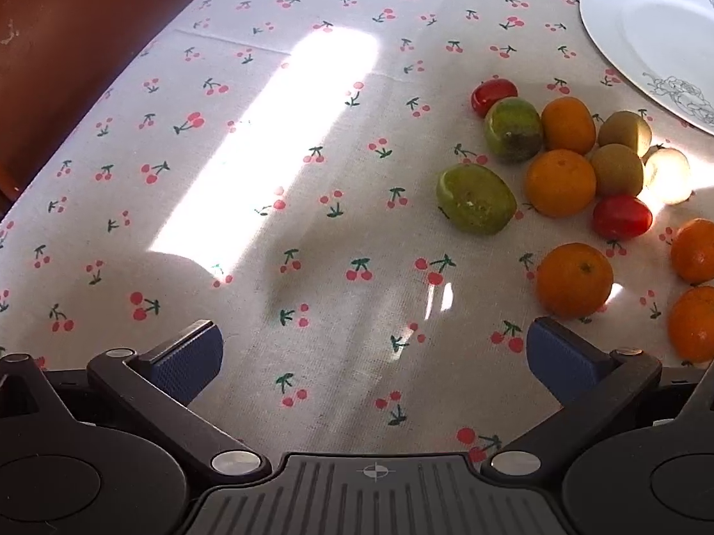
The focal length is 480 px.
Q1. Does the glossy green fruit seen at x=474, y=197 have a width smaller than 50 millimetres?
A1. Yep

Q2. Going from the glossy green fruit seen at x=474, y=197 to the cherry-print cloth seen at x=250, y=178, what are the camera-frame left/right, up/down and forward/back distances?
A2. Left by 104 millimetres, up by 11 millimetres and forward by 33 millimetres

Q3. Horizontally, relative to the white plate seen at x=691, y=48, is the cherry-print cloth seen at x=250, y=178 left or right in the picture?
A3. Left

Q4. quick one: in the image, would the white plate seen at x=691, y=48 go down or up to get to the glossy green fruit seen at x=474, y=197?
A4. Down

